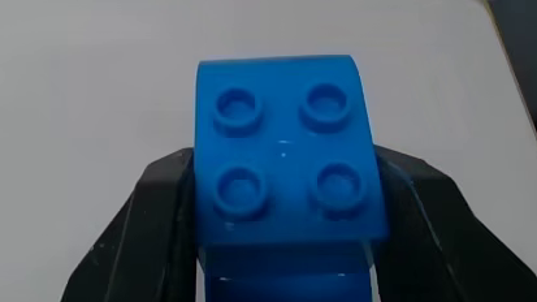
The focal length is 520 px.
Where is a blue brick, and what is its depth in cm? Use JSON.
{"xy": [290, 202], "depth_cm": 8.2}
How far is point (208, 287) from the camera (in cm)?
8.9
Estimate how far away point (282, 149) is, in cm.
8.6
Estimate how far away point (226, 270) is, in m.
0.09
